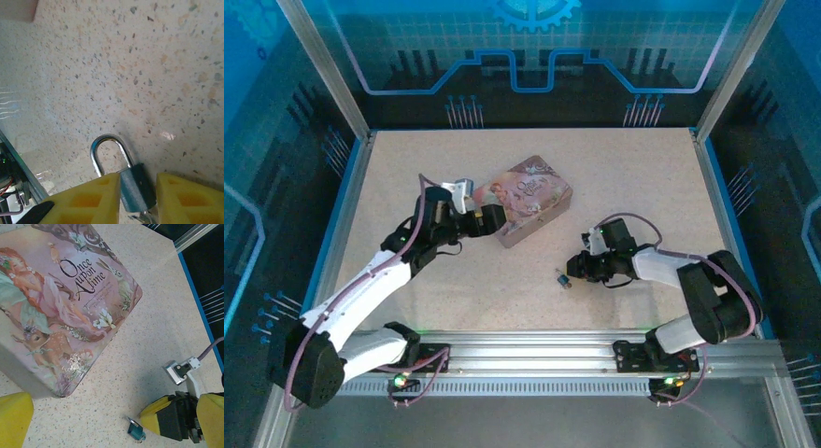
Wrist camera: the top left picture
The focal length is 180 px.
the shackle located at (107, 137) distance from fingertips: 3.2 cm
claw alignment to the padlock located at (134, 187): 0.2 cm to the left, 1.1 cm down
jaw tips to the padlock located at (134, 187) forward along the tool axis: 0.6 cm
